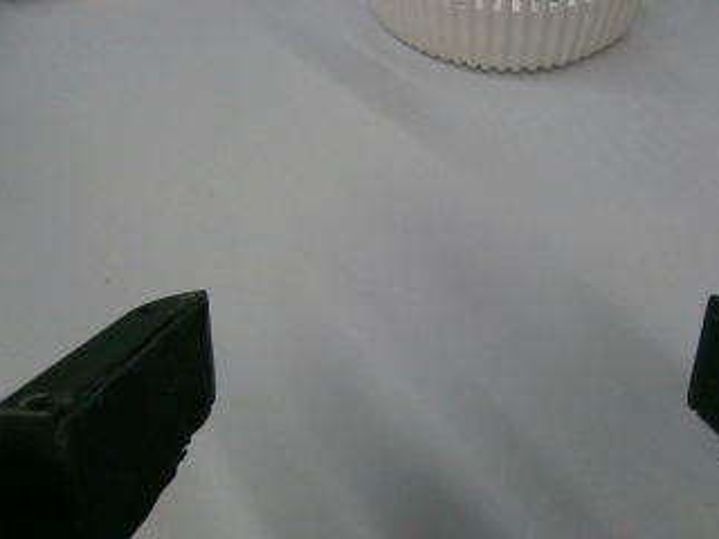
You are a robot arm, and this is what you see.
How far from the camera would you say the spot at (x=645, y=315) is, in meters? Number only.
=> 0.147
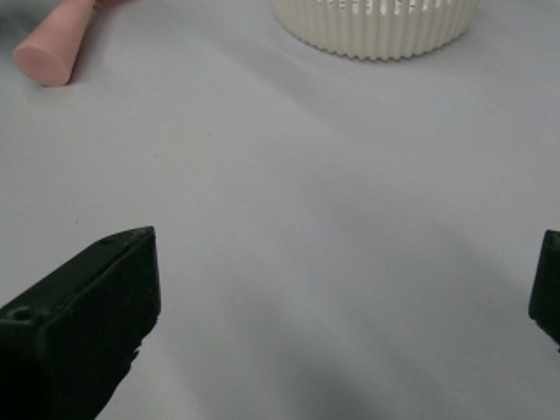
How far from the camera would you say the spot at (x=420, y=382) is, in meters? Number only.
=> 0.128
